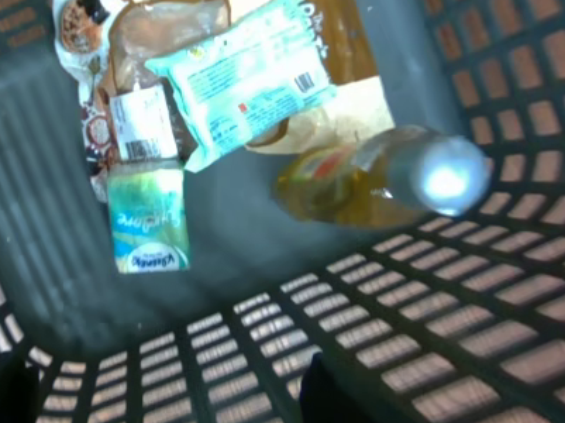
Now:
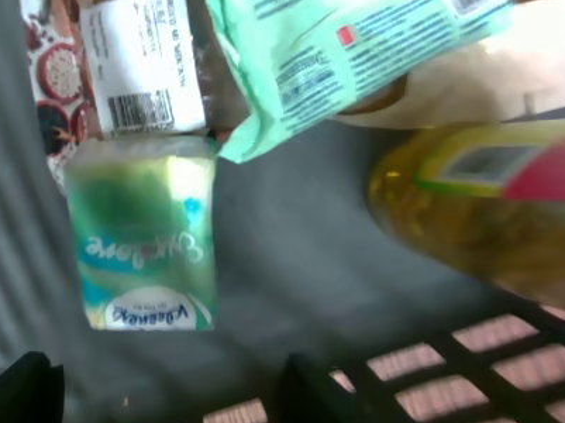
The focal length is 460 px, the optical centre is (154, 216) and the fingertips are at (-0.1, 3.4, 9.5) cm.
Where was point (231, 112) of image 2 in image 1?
[190, 147]
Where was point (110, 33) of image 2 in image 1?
[126, 110]
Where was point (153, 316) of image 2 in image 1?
[155, 261]
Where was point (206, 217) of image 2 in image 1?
[181, 201]
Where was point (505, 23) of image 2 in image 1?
[328, 97]
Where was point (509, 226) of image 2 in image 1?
[322, 190]
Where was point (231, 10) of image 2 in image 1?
[185, 99]
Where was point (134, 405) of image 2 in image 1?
[144, 326]
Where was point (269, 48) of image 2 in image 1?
[204, 116]
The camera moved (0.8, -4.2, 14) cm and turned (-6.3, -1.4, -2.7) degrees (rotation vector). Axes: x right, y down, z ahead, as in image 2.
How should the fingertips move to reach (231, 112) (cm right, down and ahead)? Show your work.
Same point in image 1: (190, 147)
Lens distortion: small
Corrected for the turn = (190, 147) rotated by (6.3, 1.4, 2.7) degrees = (207, 96)
Shift in x = 207 - 231 = -24 px
Pixels from centre = 207 - 154 = 53 px
Depth = (focal length * move right - pixels from centre * move ahead) / shift = (460 * 0.8 - 53 * 14) / (-24) = (368 - 742) / (-24) = -374 / (-24) = 15.6 cm
Right of the camera = (x - centre x) * depth / focal length = (231 - 154) * 15.6 / 460 = 2.6 cm
Down from the camera = (y - centre y) * depth / focal length = (112 - 216) * 15.6 / 460 = -3.5 cm
Offset = (right, down, depth) - fingertips = (2.6, -3.5, 15.6) - (-0.1, 3.4, 9.5) = (2.7, -6.9, 6.1) cm
Is that point where the fingertips would close? no
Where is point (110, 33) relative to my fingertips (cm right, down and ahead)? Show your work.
Same point in image 1: (126, 110)
Lens distortion: small
Corrected for the turn = (126, 110) rotated by (6.3, 1.4, 2.7) degrees = (143, 54)
Shift in x = 143 - 110 = 33 px
Pixels from centre = 143 - 154 = -11 px
Depth = (focal length * move right - pixels from centre * move ahead) / shift = (460 * 0.8 - (-11) * 14) / 33 = (368 - (-154)) / 33 = 522 / 33 = 15.8 cm
Right of the camera = (x - centre x) * depth / focal length = (110 - 154) * 15.8 / 460 = -1.5 cm
Down from the camera = (y - centre y) * depth / focal length = (33 - 216) * 15.8 / 460 = -6.3 cm
Offset = (right, down, depth) - fingertips = (-1.5, -6.3, 15.8) - (-0.1, 3.4, 9.5) = (-1.4, -9.7, 6.3) cm
Is that point where the fingertips would close? no
